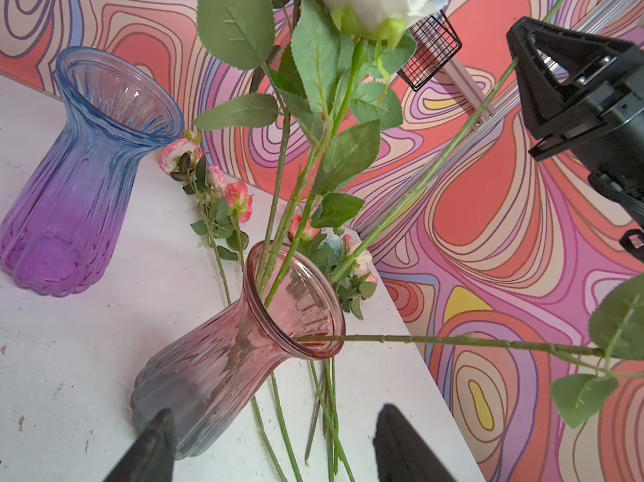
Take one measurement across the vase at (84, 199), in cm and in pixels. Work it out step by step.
Real size ≈ 22.6 cm
Endpoints: (53, 294), (129, 64)
Apparent size = sqrt((129 - 53)^2 + (294 - 64)^2) = 242 px
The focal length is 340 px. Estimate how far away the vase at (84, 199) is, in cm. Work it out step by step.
Depth = focal length * real size / apparent size = 340 * 22.6 / 242 = 31.8 cm
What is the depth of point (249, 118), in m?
0.229
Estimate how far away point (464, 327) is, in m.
0.815
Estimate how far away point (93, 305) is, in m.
0.386
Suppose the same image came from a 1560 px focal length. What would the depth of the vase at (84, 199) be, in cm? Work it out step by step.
Depth = focal length * real size / apparent size = 1560 * 22.6 / 242 = 145.7 cm
